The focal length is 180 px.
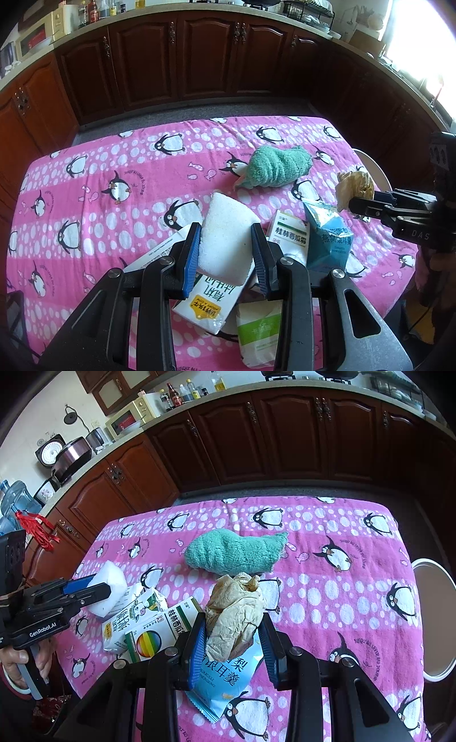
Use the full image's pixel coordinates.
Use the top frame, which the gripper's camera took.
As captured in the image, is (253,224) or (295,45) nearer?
(253,224)

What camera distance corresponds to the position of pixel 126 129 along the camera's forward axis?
40.64 inches

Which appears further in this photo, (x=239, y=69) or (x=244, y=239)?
(x=239, y=69)

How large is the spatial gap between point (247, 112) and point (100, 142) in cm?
119.6

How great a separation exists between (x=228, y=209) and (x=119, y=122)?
1320 millimetres

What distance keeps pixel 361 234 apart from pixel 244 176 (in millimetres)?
238

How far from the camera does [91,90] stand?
2.513 feet

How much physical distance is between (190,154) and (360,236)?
0.33 metres

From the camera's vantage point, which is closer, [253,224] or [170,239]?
[253,224]

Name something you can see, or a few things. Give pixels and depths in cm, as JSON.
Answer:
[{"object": "small white medicine box", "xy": [289, 232], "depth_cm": 19.4}, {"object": "green-and-white packet", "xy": [259, 330], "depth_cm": 13.0}, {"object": "white milk carton", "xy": [205, 302], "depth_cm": 13.9}, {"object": "thick sponge-like block", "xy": [225, 239], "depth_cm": 10.9}]

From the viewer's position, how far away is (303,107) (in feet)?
4.82

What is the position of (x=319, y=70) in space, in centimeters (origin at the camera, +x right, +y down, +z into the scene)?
(83.2, -103.8, 114.2)

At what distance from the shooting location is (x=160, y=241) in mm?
203

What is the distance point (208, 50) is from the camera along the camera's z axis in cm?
86.6

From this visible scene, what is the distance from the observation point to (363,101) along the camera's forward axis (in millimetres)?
876

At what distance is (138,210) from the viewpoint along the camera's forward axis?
0.720ft

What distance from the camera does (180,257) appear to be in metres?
0.08

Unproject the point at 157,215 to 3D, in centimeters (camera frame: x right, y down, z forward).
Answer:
(-9.1, 3.8, 22.0)
